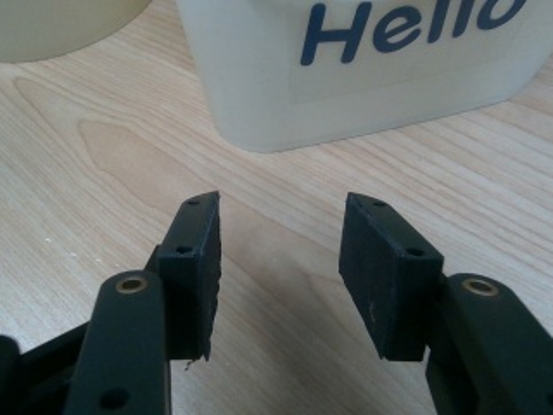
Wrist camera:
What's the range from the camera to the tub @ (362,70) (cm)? Roughly 12 centimetres from the viewpoint.
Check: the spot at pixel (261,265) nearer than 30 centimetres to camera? yes
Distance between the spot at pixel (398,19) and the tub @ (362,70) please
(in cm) Around 2 centimetres.
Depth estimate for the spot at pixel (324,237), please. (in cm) It's roughly 13 centimetres from the lens.
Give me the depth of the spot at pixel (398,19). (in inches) I'd estimate 4 inches.
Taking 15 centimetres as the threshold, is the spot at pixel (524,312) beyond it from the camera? no
